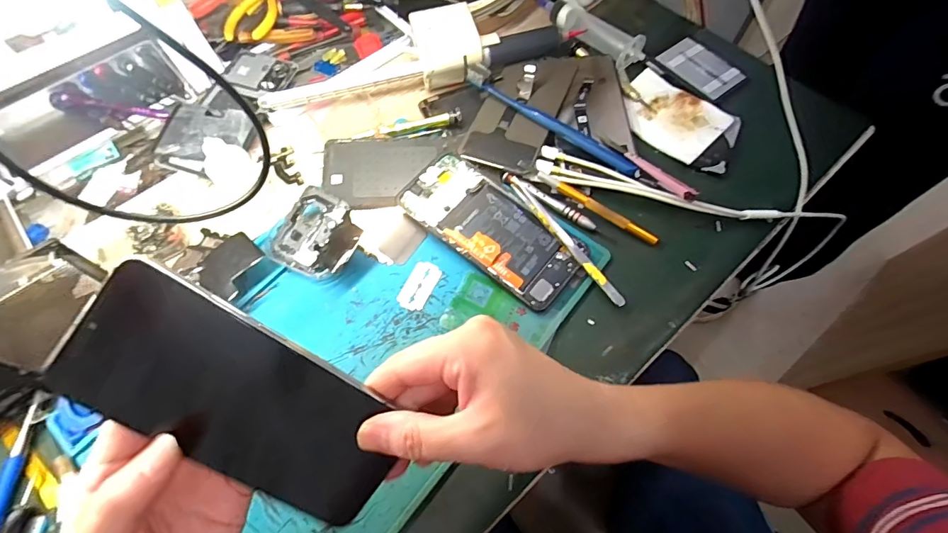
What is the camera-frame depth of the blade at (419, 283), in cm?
37.3
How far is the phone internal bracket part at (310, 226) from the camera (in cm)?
37.5
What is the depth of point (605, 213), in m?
0.39
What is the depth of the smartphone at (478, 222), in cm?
38.4
